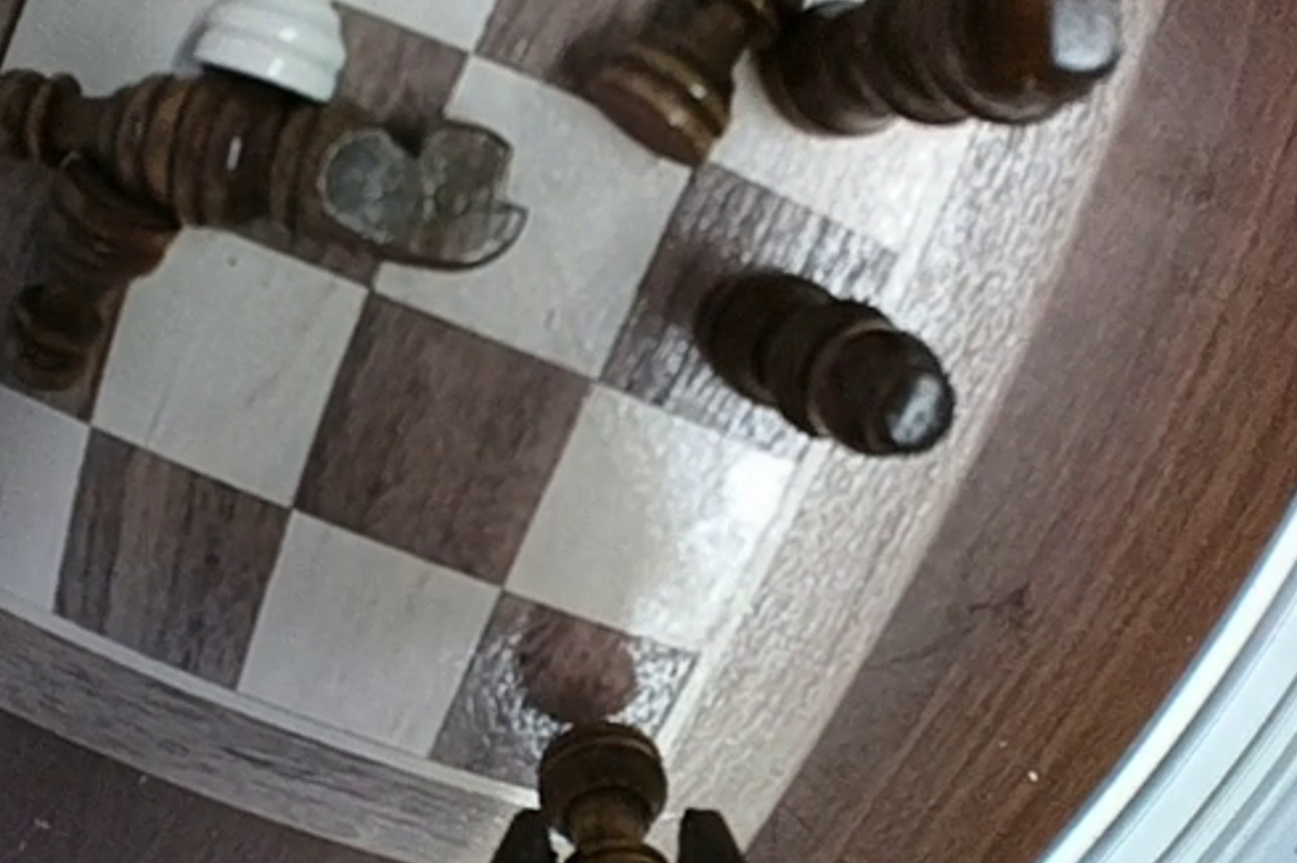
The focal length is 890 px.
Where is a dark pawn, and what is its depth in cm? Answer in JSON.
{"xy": [858, 382], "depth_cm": 7.5}
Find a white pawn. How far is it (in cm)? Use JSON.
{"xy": [276, 33], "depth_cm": 8.4}
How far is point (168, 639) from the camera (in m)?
0.112
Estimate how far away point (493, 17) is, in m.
0.098
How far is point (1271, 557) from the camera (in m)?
0.162
